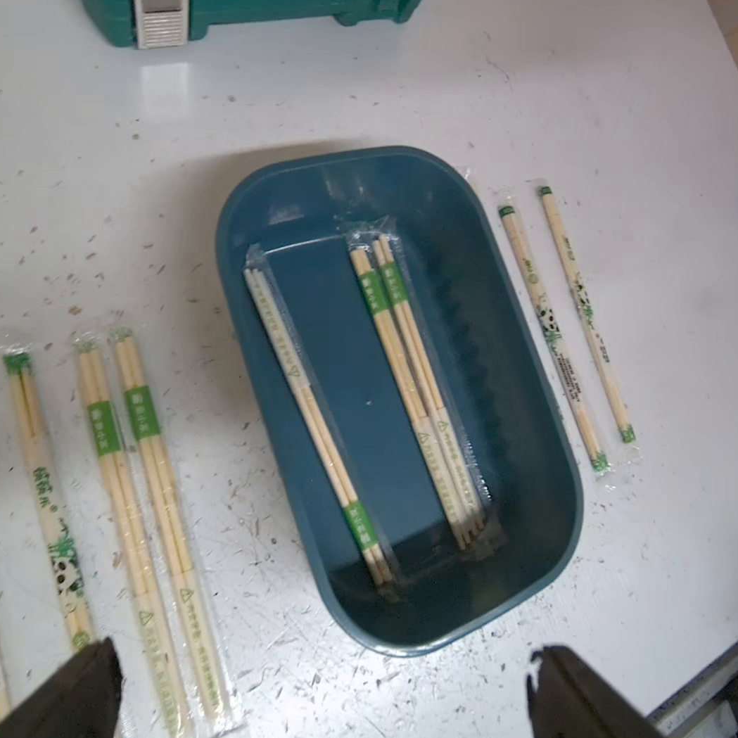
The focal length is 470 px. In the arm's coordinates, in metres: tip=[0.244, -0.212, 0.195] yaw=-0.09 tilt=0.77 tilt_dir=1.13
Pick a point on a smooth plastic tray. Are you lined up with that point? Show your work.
Smooth plastic tray: pixel (289, 206)
Where the gripper would land, going straight down: (227, 577)
Gap right in the picture ≈ 0.022 m
Gap up in the picture ≈ 0.198 m
Picture right, in the arm's axes = (cos(yaw), sin(yaw)) = (cos(-0.09), sin(-0.09)) = (0.996, -0.090)
Picture up, in the arm's axes = (-sin(yaw), cos(yaw)) = (0.090, 0.996)
Move = gap right * picture right + gap up * picture up = 0.022 * (0.996, -0.090) + 0.198 * (0.090, 0.996) = (0.040, 0.195) m
Target = tip + move = (0.244, -0.212) + (0.040, 0.195) = (0.284, -0.017) m
Distance to move = sqrt(0.040^2 + 0.195^2) = 0.199 m
Lined up (within 0.02 m)? 0.199 >= 0.02, so no
